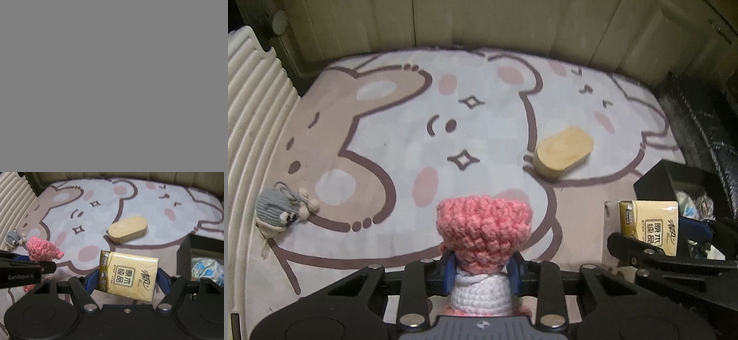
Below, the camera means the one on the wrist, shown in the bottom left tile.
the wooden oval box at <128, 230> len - 93 millimeters.
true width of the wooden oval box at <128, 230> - 52 millimeters.
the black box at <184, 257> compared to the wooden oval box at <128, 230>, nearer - The black box.
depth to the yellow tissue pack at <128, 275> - 119 millimeters.
